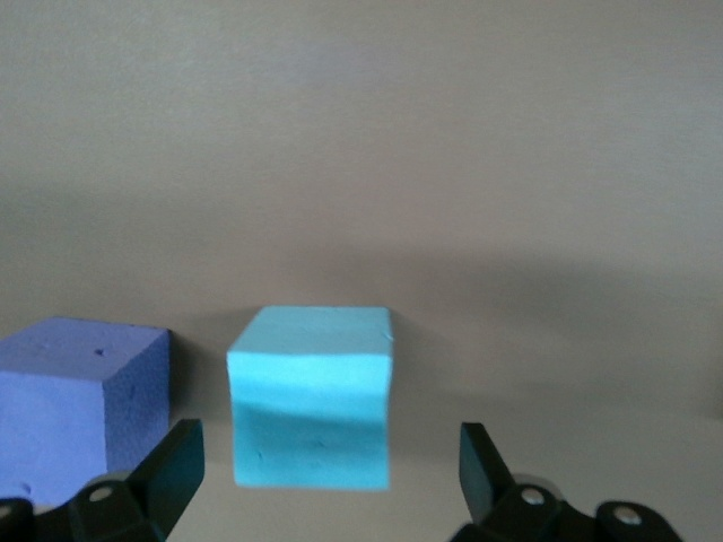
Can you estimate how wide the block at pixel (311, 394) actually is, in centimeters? approximately 6.0 centimeters
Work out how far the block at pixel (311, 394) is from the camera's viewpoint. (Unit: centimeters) approximately 16.5 centimeters
